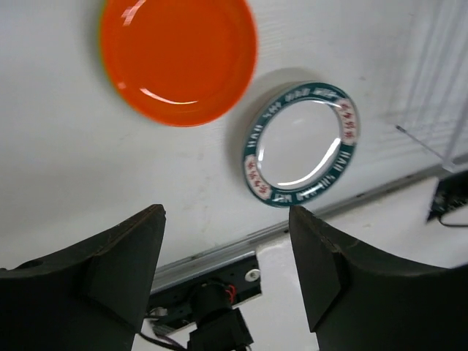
distance left right from fingers to the blue-rimmed plate seen at (301, 140)?
Answer:
3.9 inches right
Estimate the distance from the camera to the blue-rimmed plate seen at (301, 140).
Answer:
Roughly 16.0 inches
